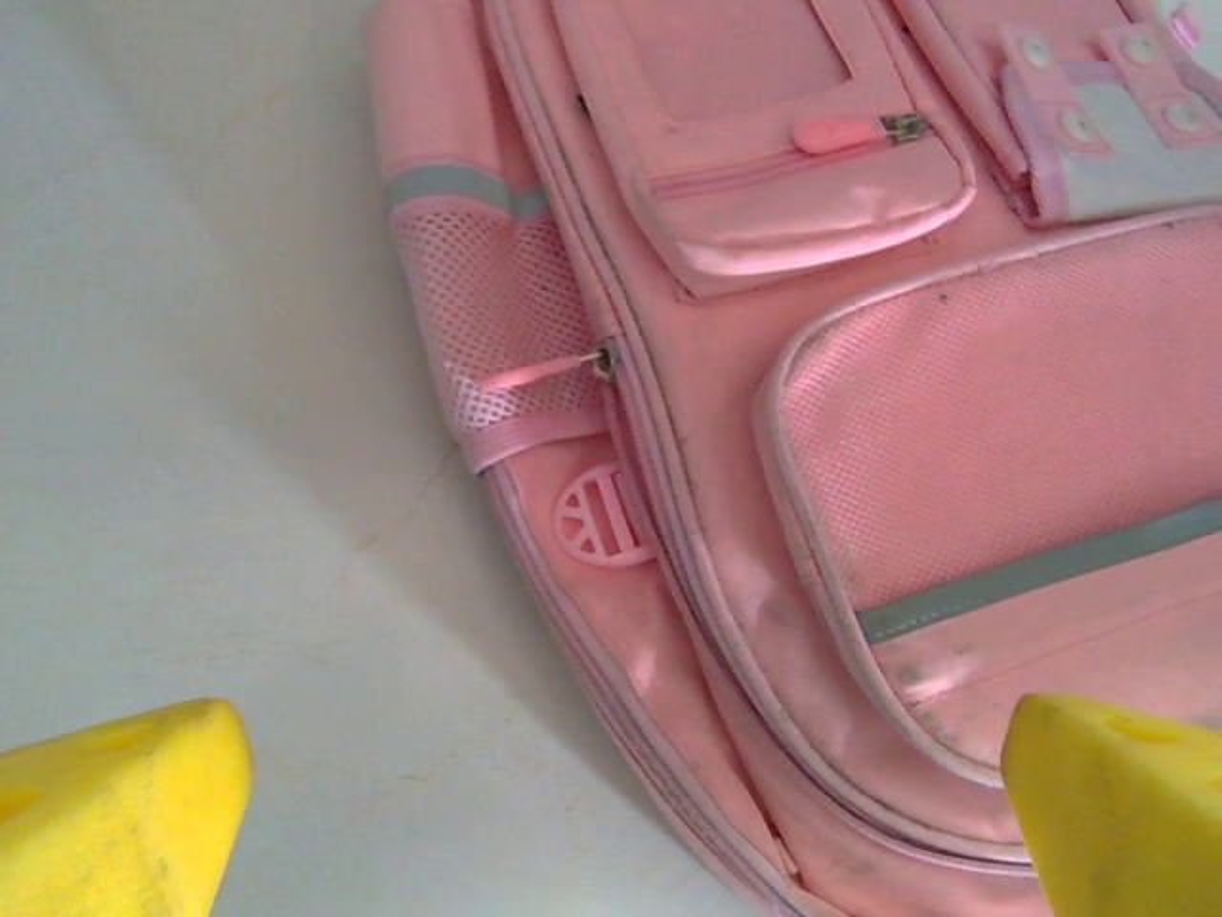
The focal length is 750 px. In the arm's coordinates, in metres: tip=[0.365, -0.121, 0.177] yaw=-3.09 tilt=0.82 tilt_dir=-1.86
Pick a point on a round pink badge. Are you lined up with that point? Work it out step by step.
Round pink badge: pixel (602, 516)
Where the gripper would land if lowered vertically: (455, 714)
Offset right in the picture ≈ 0.037 m
Offset up in the picture ≈ 0.058 m
Picture right, in the arm's axes = (cos(yaw), sin(yaw)) = (cos(-3.09), sin(-3.09)) = (-0.999, -0.052)
Picture up, in the arm's axes = (-sin(yaw), cos(yaw)) = (0.052, -0.999)
Move = offset right × picture right + offset up × picture up = 0.037 × (-0.999, -0.052) + 0.058 × (0.052, -0.999) = (-0.034, -0.060) m
Goal = tip + move = (0.365, -0.121) + (-0.034, -0.060) = (0.331, -0.181) m
Distance to move = √((-0.034)² + (-0.060)²) = 0.069 m
Lined up (within 0.02 m)? 0.069 ≥ 0.02, so no
